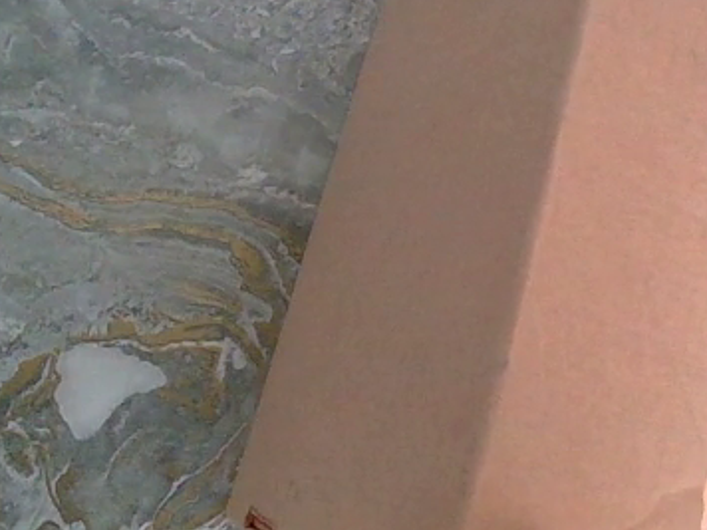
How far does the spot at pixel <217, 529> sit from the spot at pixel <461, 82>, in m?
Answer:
around 0.110 m
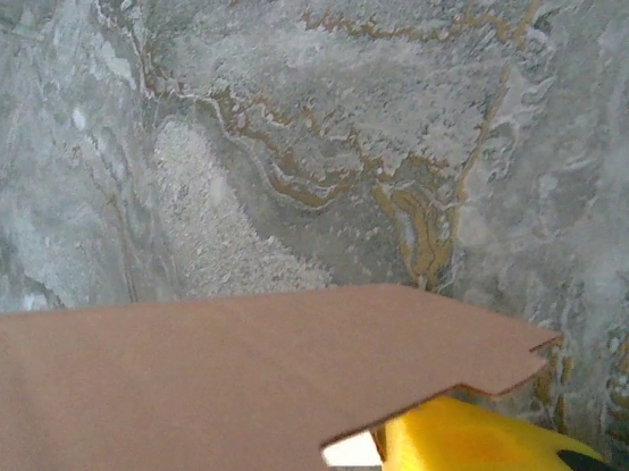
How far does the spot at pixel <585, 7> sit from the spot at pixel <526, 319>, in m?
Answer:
around 0.061 m
